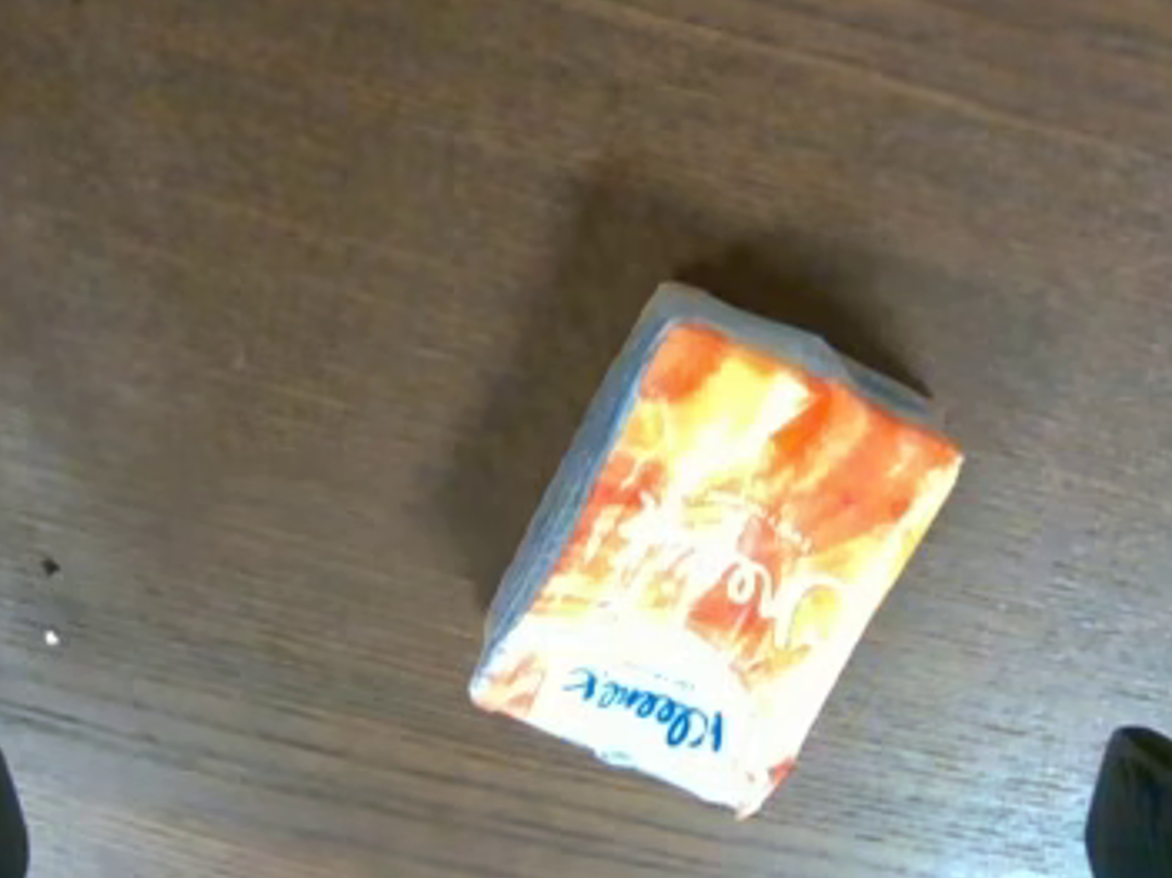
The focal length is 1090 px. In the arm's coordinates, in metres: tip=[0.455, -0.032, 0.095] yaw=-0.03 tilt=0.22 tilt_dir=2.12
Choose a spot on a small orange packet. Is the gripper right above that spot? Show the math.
Small orange packet: pixel (749, 489)
Spot straight below the gripper: (617, 498)
Offset right in the picture ≈ 0.020 m
Offset up in the picture ≈ 0.002 m
Picture right, in the arm's axes = (cos(yaw), sin(yaw)) = (cos(-0.03), sin(-0.03)) = (1.000, -0.030)
Picture up, in the arm's axes = (-sin(yaw), cos(yaw)) = (0.030, 1.000)
Move = offset right × picture right + offset up × picture up = 0.020 × (1.000, -0.030) + 0.002 × (0.030, 1.000) = (0.020, 0.001) m
Target = tip + move = (0.455, -0.032) + (0.020, 0.001) = (0.475, -0.031) m
Length of the move = √(0.020² + 0.001²) = 0.02002 m
Lined up (within 0.02 m)? 0.02002 ≥ 0.02, so no
